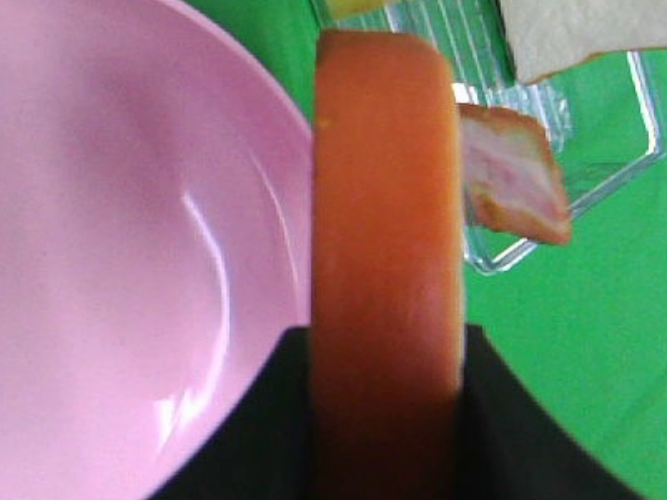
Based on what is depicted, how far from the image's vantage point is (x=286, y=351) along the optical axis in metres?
0.11

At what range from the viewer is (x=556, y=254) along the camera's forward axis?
15.17 inches

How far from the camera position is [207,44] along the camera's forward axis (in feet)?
0.77

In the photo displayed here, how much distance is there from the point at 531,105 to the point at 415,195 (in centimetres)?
29.9

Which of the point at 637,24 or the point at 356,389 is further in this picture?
the point at 637,24

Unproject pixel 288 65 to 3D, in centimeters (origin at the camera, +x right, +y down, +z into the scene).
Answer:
(-1.6, -6.6, 28.9)

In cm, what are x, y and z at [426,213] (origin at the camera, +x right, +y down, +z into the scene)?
(1.0, -0.4, 9.2)

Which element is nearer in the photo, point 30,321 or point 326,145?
point 326,145

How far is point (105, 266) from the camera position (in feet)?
0.79

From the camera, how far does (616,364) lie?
41.5 cm

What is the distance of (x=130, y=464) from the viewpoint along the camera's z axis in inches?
9.72

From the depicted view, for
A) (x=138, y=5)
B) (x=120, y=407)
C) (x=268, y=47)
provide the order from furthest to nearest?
1. (x=268, y=47)
2. (x=120, y=407)
3. (x=138, y=5)

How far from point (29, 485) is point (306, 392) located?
15.7 cm

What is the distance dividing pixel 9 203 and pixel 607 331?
0.29 meters

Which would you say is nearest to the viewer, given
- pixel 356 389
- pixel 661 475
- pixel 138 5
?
pixel 356 389

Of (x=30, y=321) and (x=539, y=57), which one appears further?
(x=539, y=57)

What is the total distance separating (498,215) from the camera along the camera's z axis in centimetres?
26.4

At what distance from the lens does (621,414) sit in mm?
416

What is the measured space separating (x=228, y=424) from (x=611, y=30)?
283 mm

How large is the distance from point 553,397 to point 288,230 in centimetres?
17.8

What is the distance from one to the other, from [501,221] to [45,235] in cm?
13.7

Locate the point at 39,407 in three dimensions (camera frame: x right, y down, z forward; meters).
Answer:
(-0.079, 0.042, 0.232)

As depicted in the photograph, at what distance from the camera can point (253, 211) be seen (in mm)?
267
